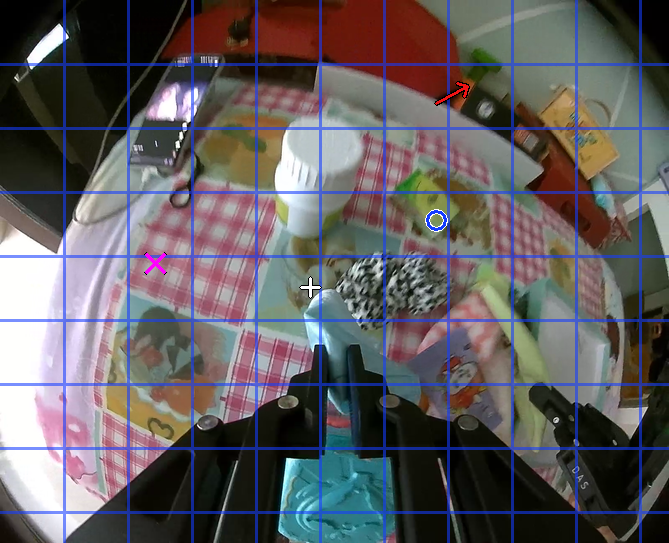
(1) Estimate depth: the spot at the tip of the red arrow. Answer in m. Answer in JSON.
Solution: {"result_m": 0.241}
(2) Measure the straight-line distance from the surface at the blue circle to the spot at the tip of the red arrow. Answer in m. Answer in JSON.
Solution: {"result_m": 0.236}
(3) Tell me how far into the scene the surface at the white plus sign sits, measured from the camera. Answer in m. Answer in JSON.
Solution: {"result_m": 0.218}
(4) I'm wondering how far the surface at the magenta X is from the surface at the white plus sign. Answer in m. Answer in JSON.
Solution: {"result_m": 0.145}
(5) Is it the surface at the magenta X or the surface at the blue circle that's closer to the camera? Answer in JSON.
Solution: {"result": "surface at the magenta X"}
